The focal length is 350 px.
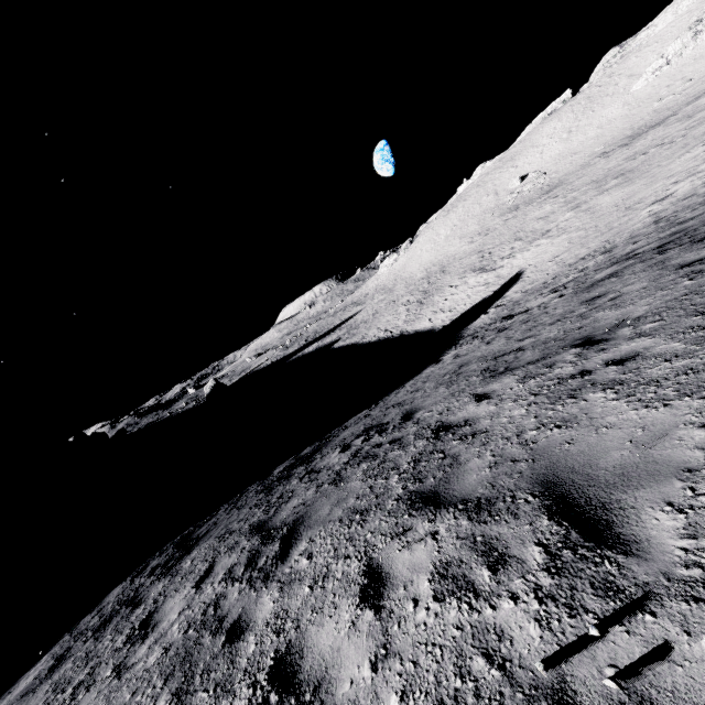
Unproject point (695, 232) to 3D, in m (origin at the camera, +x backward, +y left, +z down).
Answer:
(-8.93, -8.69, -3.03)

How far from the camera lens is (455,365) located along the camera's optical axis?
1306cm

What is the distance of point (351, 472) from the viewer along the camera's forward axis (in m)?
6.87

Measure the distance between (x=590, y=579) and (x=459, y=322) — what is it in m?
29.1

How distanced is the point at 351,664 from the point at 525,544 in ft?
5.40

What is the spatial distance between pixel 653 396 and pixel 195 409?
82232 millimetres

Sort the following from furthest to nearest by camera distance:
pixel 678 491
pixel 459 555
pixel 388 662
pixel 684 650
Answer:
pixel 459 555, pixel 388 662, pixel 678 491, pixel 684 650

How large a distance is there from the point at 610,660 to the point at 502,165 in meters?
82.7

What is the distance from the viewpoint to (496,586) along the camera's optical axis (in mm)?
2584

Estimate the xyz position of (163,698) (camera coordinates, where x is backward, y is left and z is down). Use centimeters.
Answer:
(-371, 199, 364)

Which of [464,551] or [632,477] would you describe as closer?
[632,477]

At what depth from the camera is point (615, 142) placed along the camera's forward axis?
45062 millimetres

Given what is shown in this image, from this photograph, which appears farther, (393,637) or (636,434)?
(636,434)

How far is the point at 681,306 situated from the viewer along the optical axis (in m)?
5.03

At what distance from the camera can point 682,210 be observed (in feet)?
44.2

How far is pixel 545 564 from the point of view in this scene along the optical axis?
250cm

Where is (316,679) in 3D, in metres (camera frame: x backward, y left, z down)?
(-2.83, 0.29, 2.62)

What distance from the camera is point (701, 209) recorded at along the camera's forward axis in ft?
37.3

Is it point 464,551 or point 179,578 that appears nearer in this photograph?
point 464,551

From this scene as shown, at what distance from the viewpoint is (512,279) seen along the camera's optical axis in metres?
30.6

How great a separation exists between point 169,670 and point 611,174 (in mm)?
44544

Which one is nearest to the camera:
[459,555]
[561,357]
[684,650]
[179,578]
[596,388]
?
[684,650]

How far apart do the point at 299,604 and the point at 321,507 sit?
211cm
